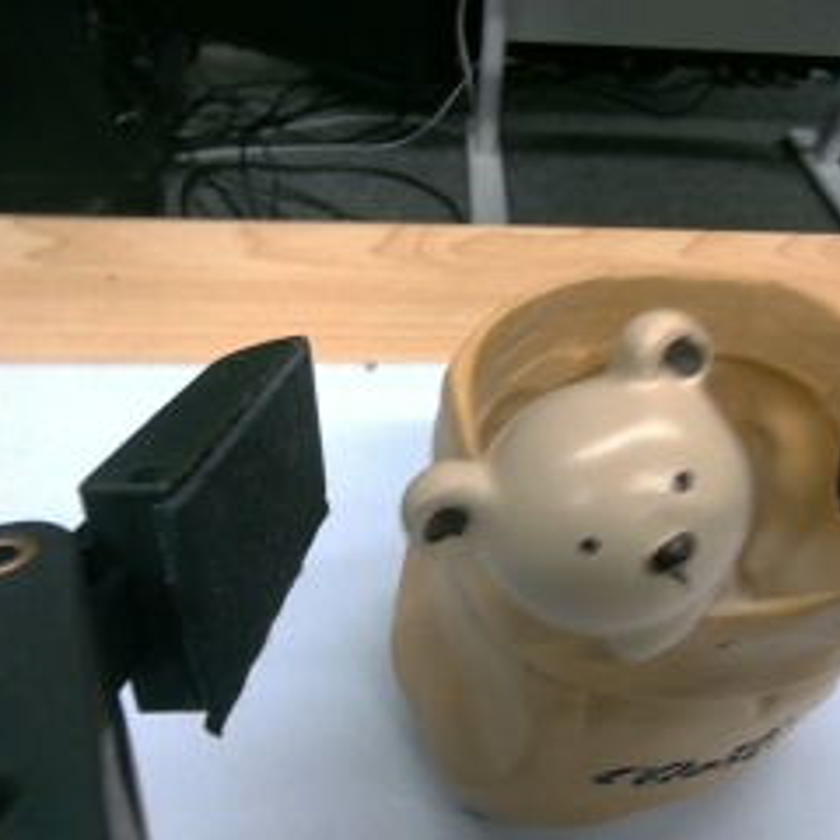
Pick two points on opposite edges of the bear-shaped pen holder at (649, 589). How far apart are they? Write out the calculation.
True span ≈ 8.2 cm
Edge pixels: (590, 281), (678, 795)
Span in pixels = sqrt((678 - 590)^2 + (795 - 281)^2) = 521 px
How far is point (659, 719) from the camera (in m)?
0.095
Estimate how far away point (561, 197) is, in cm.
149.5
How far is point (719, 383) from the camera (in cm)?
14.3
